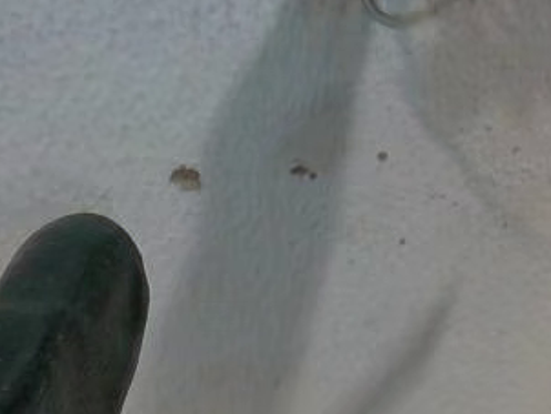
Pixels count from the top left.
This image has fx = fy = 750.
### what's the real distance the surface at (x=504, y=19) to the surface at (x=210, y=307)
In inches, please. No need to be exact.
Approximately 5 inches

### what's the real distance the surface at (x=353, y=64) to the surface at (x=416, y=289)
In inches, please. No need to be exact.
Approximately 3 inches

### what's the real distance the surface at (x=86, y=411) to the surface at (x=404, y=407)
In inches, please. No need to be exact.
Approximately 9 inches

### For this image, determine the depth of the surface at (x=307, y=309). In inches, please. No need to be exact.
Approximately 9 inches

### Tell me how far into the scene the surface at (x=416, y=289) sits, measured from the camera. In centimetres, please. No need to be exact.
Approximately 26 centimetres

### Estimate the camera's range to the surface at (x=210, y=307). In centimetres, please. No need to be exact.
Approximately 22 centimetres

